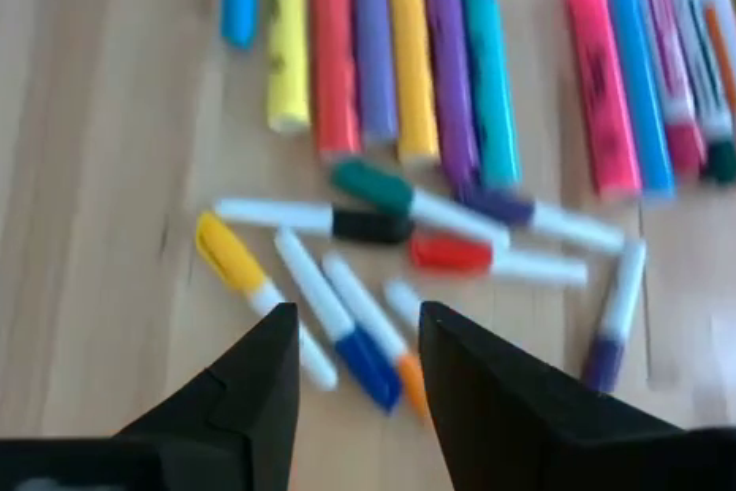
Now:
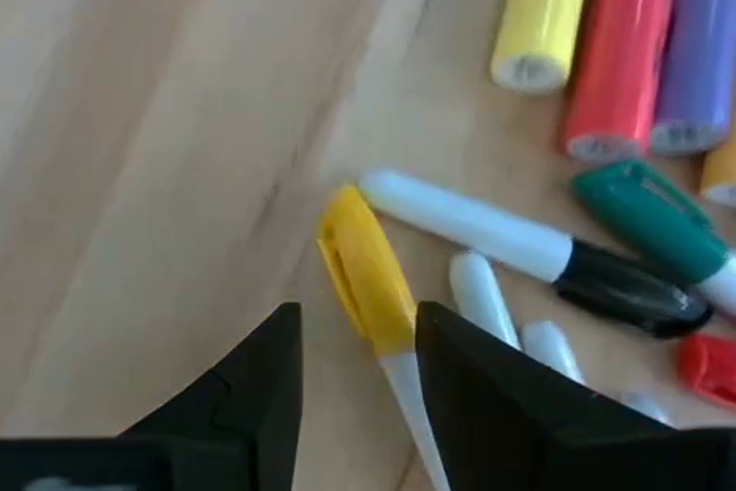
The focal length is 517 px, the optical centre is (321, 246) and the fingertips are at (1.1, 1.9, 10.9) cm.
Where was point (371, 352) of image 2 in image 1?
[243, 299]
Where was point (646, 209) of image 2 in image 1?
[368, 182]
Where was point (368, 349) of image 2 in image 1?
[240, 298]
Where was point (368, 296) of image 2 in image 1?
[235, 270]
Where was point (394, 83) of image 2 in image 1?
[218, 145]
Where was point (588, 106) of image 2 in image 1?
[324, 136]
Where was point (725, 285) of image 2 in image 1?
[417, 210]
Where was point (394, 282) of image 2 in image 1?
[248, 259]
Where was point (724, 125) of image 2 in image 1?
[396, 129]
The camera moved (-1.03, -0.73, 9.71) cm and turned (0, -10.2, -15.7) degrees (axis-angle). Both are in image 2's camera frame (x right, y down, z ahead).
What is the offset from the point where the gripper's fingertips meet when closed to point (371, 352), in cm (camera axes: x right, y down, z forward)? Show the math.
Match in image 1: (243, 299)
Lens distortion: small
Without the rotation = (243, 299) rotated by (0, 10.2, 15.7) degrees = (323, 288)
Shift in y = 288 - 352 = -64 px
Pixels from centre = 288 - 246 = 42 px
Depth = (focal length × move down - pixels from centre × move ahead) / shift = (517 × (-0.73) - 42 × 9.71) / (-64) = (-377.41 - 407.82) / (-64) = -785.23 / (-64) = 12.3 cm
Right of the camera = (x - centre x) × depth / focal length = (371 - 321) × 12.3 / 517 = 1.2 cm
Down from the camera = (y - centre y) × depth / focal length = (352 - 246) × 12.3 / 517 = 2.5 cm
From the fingertips = (right, down, depth) - fingertips = (1.2, 2.5, 12.3) - (1.1, 1.9, 10.9) = (0.1, 0.6, 1.4) cm
Is that point where the fingertips would close? maybe
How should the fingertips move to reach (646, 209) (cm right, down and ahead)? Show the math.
Match in image 1: (368, 182)
Lens distortion: small
Without the rotation = (368, 182) rotated by (0, 10.2, 15.7) degrees = (479, 208)
Shift in x = 479 - 646 = -167 px
Pixels from centre = 479 - 321 = 158 px
Depth = (focal length × move right - pixels from centre × move ahead) / shift = (517 × (-1.03) - 158 × 9.71) / (-167) = (-532.51 - 1534.18) / (-167) = -2066.69 / (-167) = 12.4 cm
Right of the camera = (x - centre x) × depth / focal length = (646 - 321) × 12.4 / 517 = 7.8 cm
Down from the camera = (y - centre y) × depth / focal length = (209 - 246) × 12.4 / 517 = -0.9 cm
From the fingertips = (right, down, depth) - fingertips = (7.8, -0.9, 12.4) - (1.1, 1.9, 10.9) = (6.7, -2.8, 1.5) cm
Is that point where the fingertips would close? no
